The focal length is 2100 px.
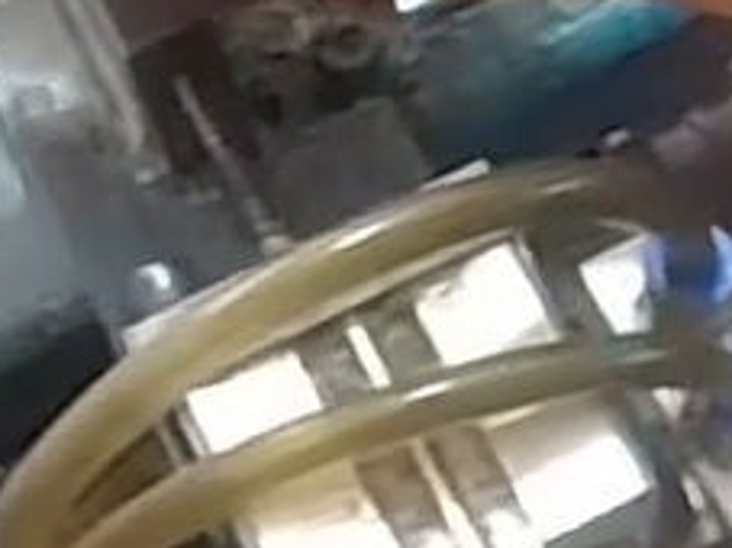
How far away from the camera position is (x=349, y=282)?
281mm

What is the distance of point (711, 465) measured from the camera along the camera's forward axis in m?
0.306

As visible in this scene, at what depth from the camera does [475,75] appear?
1.224ft

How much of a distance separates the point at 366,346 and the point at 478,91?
99mm

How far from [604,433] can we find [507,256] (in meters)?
0.029

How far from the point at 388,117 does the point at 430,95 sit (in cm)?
1.2

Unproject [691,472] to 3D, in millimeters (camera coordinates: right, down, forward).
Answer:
(48, 29, 307)

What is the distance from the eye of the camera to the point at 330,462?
274mm

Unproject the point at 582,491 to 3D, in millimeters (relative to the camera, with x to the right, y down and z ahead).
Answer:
(28, 28, 271)

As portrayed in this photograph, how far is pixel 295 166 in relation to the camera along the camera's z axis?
0.361m

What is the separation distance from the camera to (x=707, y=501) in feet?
0.997

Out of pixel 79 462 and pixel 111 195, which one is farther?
pixel 111 195

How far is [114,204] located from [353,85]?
48mm

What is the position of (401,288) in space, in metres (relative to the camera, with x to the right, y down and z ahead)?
(0.005, 0.002, 0.284)

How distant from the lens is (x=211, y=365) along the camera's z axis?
0.279m

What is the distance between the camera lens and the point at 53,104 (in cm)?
36.5

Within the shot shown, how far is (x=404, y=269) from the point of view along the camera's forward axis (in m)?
0.283

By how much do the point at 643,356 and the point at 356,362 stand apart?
41 millimetres
